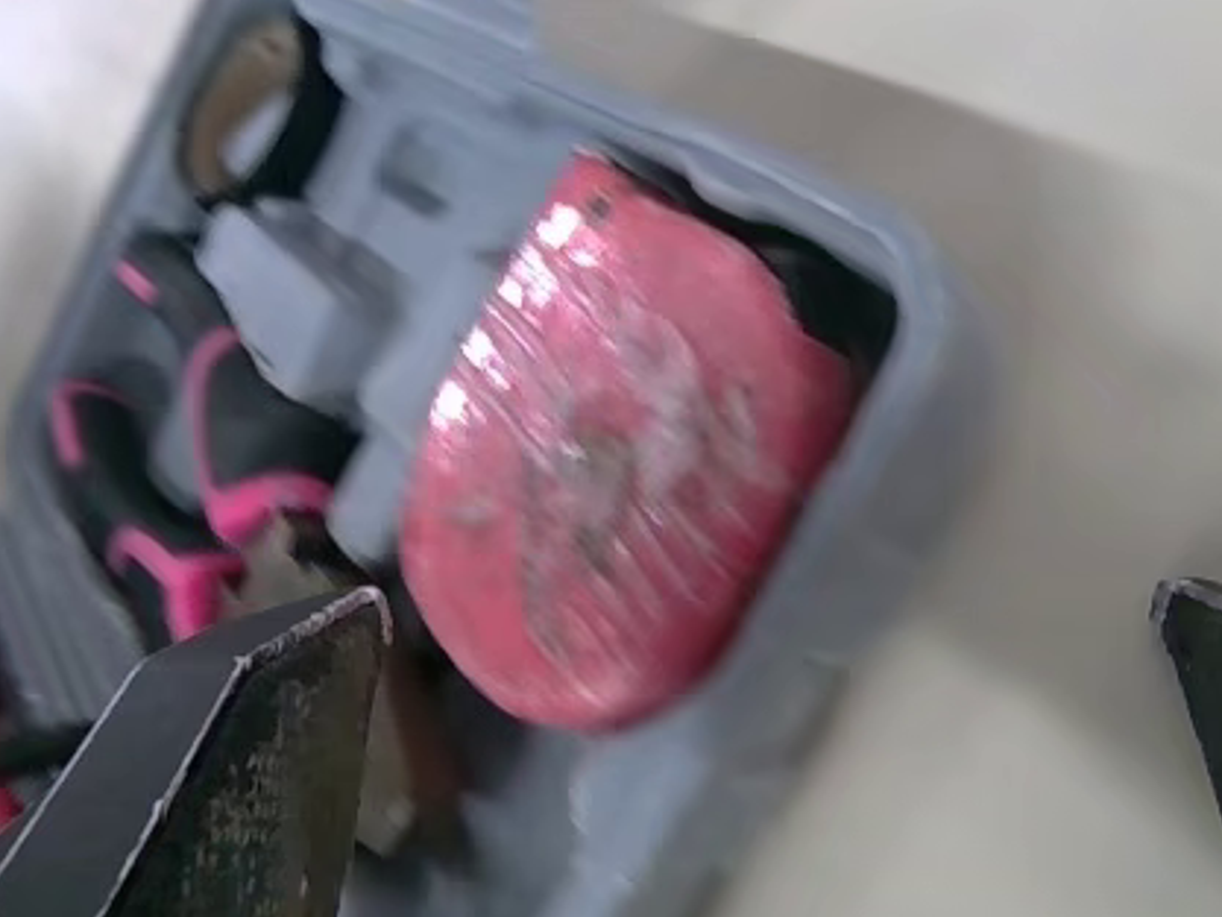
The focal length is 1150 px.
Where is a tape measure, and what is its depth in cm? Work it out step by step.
Position in the image: (619, 437)
Edges: (484, 688), (736, 242)
Size in the image = √((736 − 484)² + (688 − 242)²) = 512 px
True size ≈ 5.2 cm
Distance from the camera = focal length × true size / size in the image = 1150 × 5.2 / 512 = 11.7 cm
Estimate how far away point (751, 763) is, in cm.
10.9
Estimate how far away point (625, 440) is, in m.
0.111
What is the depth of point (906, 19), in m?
0.123
